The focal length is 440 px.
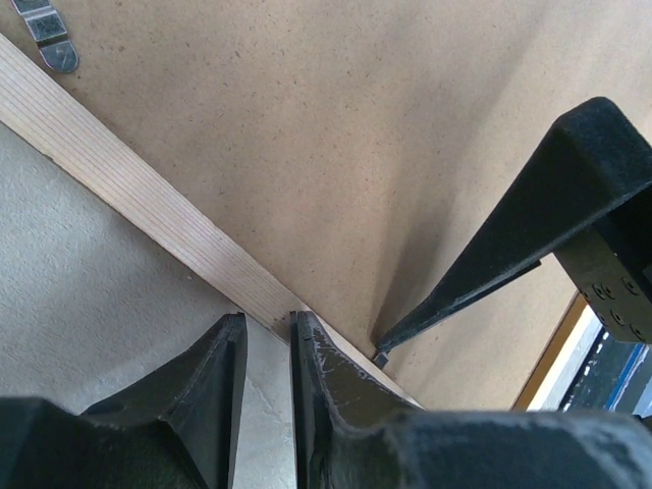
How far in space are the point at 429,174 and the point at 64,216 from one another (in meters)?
0.139

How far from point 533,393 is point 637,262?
0.545 feet

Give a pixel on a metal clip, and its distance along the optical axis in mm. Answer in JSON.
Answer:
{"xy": [48, 35], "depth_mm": 101}

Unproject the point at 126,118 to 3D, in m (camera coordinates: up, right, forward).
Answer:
(0.035, -0.055, 0.116)

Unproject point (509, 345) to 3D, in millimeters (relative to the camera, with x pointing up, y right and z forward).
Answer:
(-57, 103, 254)

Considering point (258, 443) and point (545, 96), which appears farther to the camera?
point (545, 96)

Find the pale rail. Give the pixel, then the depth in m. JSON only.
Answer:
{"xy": [108, 173], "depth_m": 0.107}

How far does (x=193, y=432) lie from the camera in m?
0.067

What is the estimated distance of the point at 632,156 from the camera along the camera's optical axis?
0.304 feet

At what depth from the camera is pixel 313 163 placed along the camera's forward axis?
0.155m

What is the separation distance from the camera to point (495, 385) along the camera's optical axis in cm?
25.4

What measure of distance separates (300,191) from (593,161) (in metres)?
0.088

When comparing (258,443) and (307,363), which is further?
(258,443)

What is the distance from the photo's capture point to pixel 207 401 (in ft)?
0.256

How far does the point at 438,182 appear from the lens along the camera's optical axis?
0.636 feet

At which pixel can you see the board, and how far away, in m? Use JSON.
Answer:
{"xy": [312, 133], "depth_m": 0.152}

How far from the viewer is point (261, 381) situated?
17.1 cm

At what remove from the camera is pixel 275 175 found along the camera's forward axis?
0.481 ft

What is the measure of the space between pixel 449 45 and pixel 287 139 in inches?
3.33

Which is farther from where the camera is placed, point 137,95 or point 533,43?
point 533,43
